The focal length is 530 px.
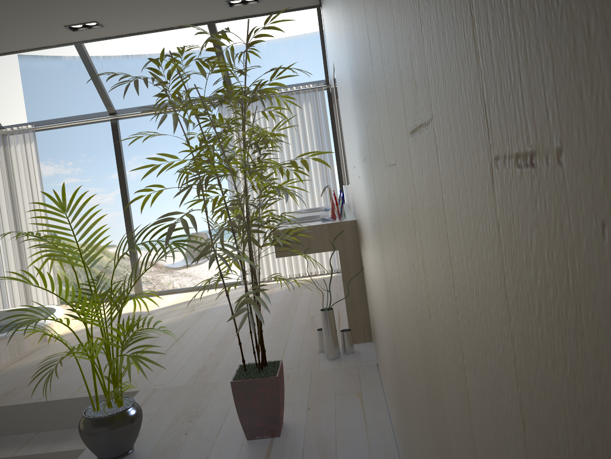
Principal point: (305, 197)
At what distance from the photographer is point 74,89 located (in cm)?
1506

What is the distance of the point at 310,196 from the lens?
5.83 m

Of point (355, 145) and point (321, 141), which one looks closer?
point (355, 145)

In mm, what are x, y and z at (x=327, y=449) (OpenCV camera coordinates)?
(87, 981, 2060)

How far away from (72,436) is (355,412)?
165 centimetres

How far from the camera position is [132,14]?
4744mm

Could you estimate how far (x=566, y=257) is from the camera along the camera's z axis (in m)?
0.27

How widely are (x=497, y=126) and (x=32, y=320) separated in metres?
2.16

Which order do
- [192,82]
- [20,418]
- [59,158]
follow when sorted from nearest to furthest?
[20,418], [59,158], [192,82]

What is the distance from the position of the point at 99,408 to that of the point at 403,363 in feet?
5.09

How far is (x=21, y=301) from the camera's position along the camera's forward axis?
5989mm

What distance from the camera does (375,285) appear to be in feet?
6.93

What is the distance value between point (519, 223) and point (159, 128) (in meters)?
16.4

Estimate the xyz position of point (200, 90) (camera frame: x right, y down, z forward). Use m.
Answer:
(-3.20, -3.27, 16.14)

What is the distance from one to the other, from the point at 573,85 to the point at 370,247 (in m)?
1.88

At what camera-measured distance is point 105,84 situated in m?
15.4

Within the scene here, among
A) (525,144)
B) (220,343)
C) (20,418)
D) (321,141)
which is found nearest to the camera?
(525,144)

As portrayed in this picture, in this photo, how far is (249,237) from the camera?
2258mm

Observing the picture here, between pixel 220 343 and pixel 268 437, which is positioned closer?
pixel 268 437

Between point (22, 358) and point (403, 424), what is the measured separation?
11.6ft

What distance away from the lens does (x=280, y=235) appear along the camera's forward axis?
2135 millimetres

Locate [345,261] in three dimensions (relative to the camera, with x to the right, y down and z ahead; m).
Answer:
(0.25, 0.40, 3.31)

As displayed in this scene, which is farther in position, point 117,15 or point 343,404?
point 117,15
